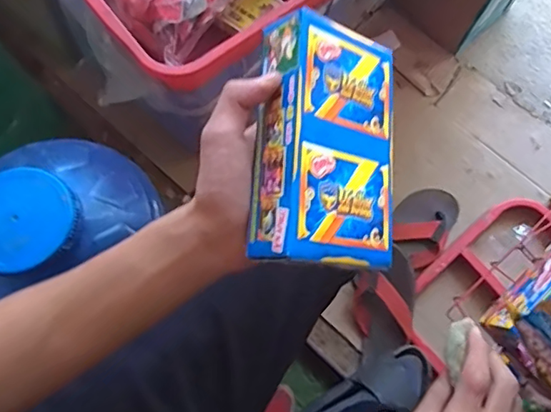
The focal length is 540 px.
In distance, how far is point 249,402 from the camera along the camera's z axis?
0.50m

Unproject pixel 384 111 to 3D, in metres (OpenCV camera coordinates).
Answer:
(0.077, -0.066, 0.367)

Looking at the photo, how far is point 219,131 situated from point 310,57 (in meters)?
0.07

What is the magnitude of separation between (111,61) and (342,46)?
568mm

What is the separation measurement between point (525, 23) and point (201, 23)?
873mm

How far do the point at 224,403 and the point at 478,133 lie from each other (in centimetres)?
88.8

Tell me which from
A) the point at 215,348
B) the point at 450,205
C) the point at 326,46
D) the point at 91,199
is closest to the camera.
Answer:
the point at 326,46

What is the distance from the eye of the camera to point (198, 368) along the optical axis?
0.47m

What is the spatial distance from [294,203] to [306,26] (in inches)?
4.43

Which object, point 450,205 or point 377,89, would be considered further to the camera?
point 450,205

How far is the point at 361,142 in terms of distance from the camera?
13.76 inches

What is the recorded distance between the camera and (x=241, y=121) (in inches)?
12.78

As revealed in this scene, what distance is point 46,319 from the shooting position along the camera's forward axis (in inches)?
13.79

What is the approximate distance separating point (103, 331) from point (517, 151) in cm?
102.6

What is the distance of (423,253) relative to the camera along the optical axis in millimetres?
1069

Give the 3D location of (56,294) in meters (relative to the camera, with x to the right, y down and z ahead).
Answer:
(-0.134, 0.053, 0.353)

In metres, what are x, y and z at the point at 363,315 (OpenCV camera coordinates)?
(0.170, 0.203, 1.049)

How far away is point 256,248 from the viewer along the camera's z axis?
12.83 inches

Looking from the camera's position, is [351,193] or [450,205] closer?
[351,193]

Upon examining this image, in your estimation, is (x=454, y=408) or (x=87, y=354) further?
(x=454, y=408)

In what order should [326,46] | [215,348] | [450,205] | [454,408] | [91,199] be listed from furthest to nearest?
[450,205], [91,199], [215,348], [454,408], [326,46]

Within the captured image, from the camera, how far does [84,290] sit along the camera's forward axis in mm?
352

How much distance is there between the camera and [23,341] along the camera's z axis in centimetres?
34.9
